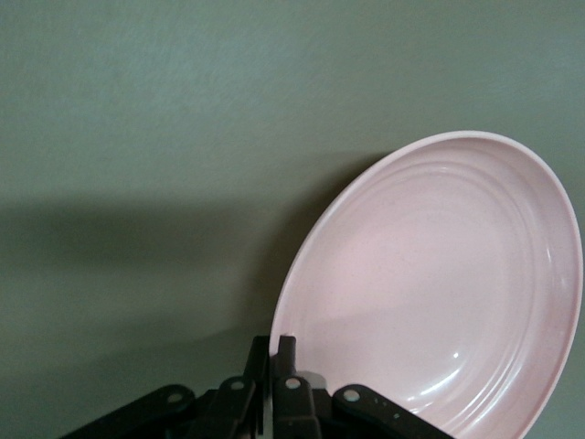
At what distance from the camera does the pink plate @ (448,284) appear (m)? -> 0.202 m.
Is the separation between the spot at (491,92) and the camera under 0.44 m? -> Yes.
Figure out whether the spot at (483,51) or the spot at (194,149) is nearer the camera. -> The spot at (194,149).
